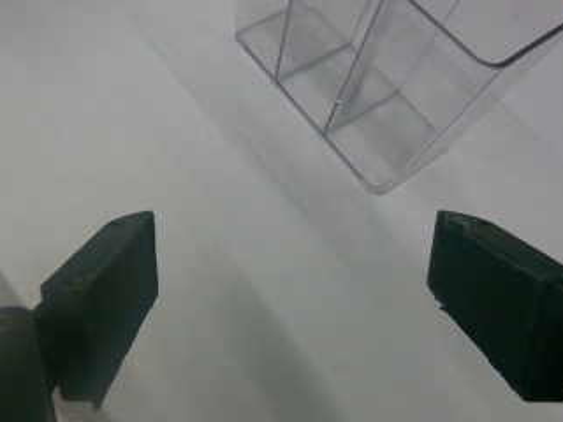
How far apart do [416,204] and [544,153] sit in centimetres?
8.7

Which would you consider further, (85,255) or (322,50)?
(322,50)

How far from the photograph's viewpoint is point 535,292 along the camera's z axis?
0.068m

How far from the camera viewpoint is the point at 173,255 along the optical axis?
16.5cm

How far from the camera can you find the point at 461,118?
0.468ft

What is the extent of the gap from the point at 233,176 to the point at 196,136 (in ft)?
0.096

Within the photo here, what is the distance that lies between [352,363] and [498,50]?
141mm

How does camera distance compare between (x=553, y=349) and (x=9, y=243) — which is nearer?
(x=553, y=349)

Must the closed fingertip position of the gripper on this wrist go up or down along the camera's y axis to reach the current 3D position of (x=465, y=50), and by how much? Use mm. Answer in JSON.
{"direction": "up", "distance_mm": 52}

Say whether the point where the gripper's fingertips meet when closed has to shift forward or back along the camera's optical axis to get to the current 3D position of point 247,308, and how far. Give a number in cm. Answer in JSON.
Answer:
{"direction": "forward", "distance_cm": 4.8}

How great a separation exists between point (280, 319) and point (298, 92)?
4.39 inches

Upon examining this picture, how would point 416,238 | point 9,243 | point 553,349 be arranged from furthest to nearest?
point 416,238, point 9,243, point 553,349

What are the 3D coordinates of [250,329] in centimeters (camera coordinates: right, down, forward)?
(-1.3, 4.9, 15.8)

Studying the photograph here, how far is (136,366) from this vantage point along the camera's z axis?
145 millimetres

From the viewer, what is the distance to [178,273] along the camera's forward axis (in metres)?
0.162

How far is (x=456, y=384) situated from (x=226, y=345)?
9.7 centimetres

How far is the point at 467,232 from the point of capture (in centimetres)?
8.6

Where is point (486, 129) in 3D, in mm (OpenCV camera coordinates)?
(114, -46, 220)

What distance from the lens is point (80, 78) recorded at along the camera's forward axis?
19.3cm

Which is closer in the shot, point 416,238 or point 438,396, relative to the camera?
point 438,396

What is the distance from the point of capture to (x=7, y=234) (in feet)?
0.513

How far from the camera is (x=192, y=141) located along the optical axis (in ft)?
0.619

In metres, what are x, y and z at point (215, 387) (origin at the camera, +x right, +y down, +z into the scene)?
(-0.026, 0.069, 0.147)

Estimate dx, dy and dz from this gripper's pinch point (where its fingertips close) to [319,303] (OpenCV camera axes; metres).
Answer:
(0.014, 0.034, 0.054)

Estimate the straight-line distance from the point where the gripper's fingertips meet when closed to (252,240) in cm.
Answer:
6.3

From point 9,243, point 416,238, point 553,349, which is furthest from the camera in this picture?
point 416,238

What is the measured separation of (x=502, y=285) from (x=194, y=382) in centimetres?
11.6
